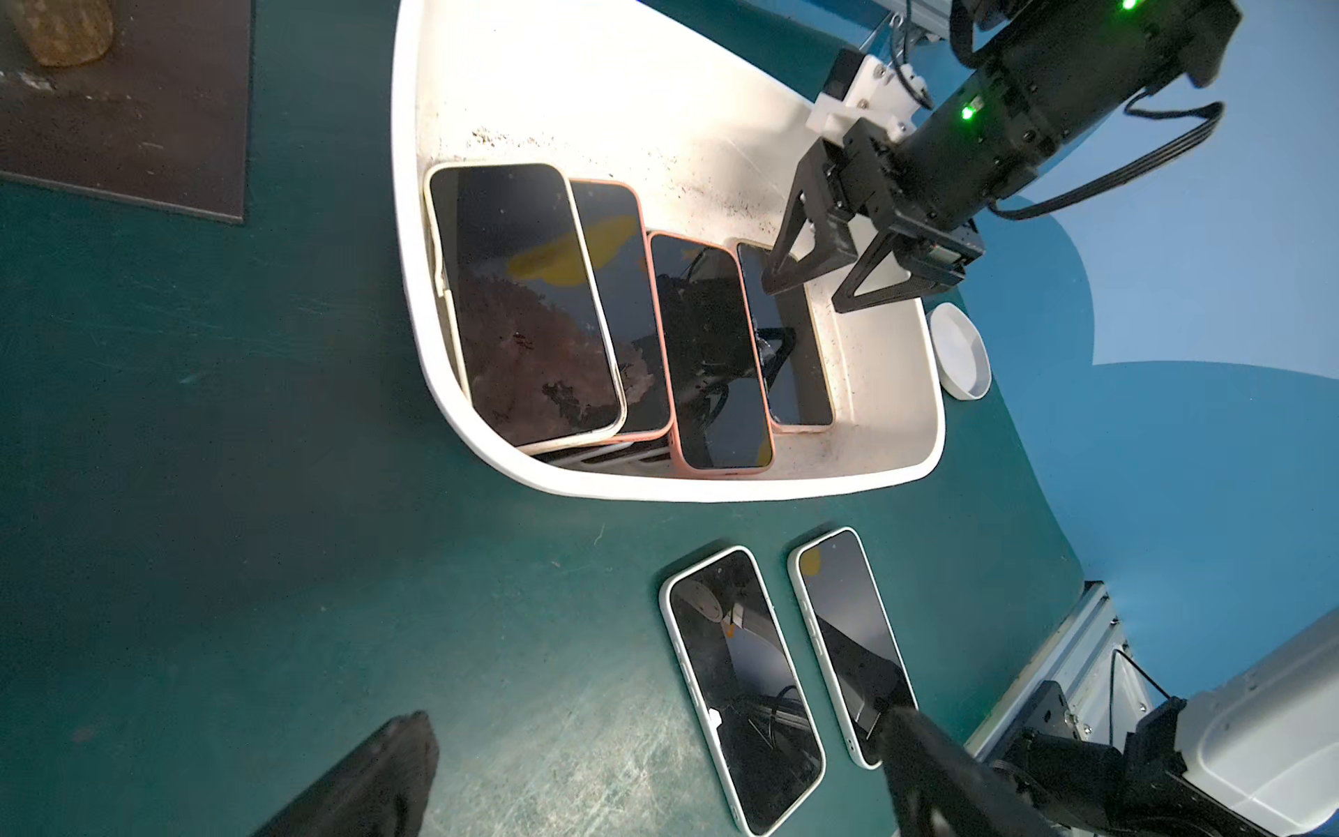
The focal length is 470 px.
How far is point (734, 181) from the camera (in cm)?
38.7
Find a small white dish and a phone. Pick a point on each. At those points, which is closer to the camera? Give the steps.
Small white dish: pixel (959, 347), depth ~ 53.3 cm
Phone: pixel (732, 652), depth ~ 28.4 cm
Compare the depths: 28.4 < 53.3
Closer: phone
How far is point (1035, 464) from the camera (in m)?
0.59
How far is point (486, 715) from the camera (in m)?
0.22
